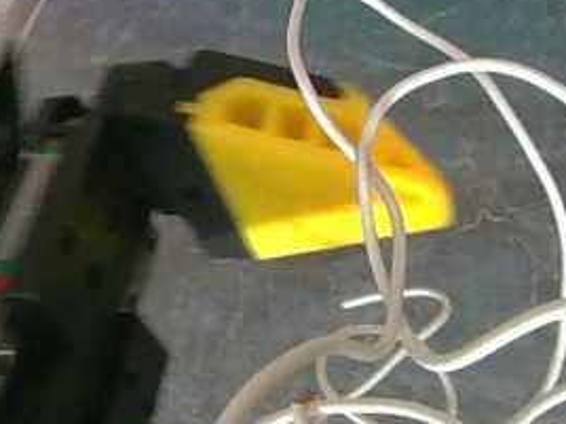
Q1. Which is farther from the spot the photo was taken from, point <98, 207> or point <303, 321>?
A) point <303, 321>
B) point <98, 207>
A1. A

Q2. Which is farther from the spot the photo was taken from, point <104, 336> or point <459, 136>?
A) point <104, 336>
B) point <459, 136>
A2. B

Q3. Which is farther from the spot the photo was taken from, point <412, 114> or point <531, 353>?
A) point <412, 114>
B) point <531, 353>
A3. A

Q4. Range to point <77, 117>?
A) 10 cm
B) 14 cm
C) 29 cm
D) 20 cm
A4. D

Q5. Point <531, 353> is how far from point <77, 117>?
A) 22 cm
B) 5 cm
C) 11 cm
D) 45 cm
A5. A

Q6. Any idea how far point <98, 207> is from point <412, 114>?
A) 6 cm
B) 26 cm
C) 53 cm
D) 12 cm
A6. B

